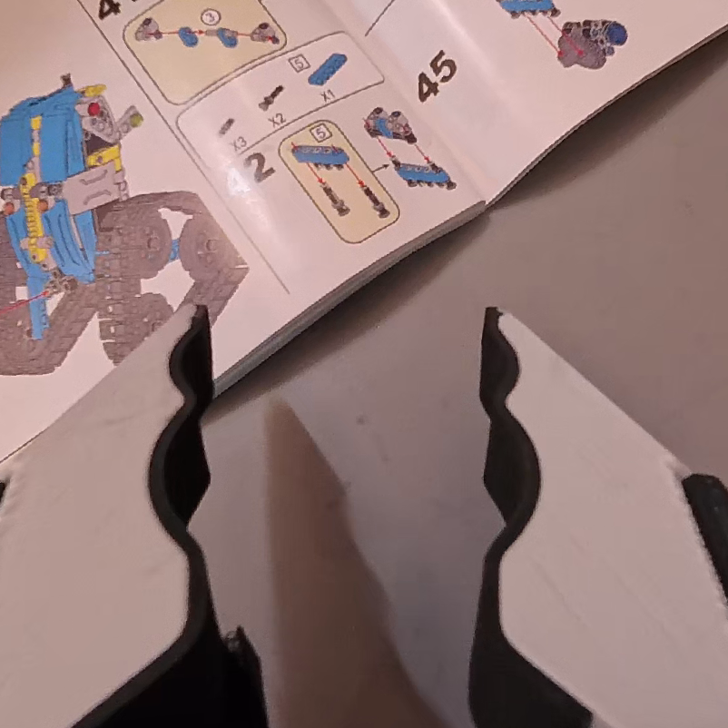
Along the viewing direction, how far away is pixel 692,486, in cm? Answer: Pixel 692,486 sits 9.0 centimeters from the camera.
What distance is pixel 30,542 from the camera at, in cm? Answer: In this image, the depth of pixel 30,542 is roughly 8.1 centimeters.
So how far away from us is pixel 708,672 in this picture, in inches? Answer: Measured from the camera, pixel 708,672 is 2.7 inches away.
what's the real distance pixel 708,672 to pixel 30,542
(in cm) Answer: Pixel 708,672 and pixel 30,542 are 7.1 centimeters apart.
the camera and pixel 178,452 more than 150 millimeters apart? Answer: no
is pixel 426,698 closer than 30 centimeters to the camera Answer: yes
